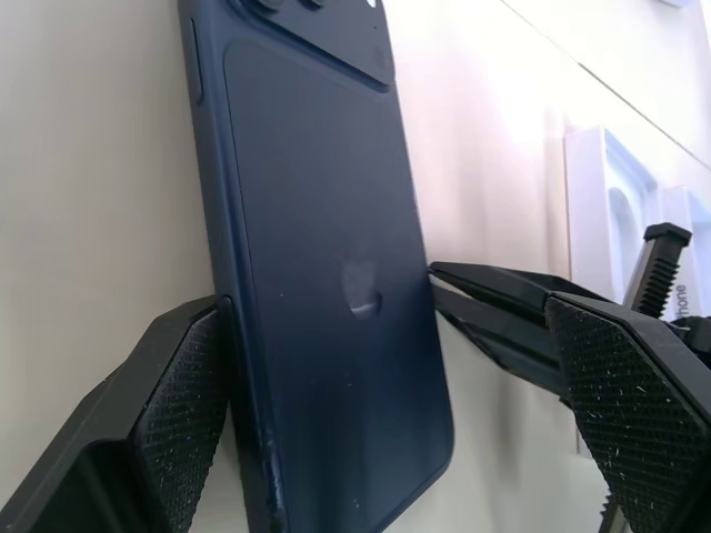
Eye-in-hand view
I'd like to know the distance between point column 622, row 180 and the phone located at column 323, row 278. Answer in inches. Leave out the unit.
10.7
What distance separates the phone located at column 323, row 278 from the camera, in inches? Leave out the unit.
4.0
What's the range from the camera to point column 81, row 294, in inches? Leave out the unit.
3.4
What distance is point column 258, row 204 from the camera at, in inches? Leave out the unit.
3.6
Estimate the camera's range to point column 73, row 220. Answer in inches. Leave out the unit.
3.4
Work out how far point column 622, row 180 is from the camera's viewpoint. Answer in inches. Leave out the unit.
11.5
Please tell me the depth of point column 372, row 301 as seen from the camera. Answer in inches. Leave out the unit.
4.6
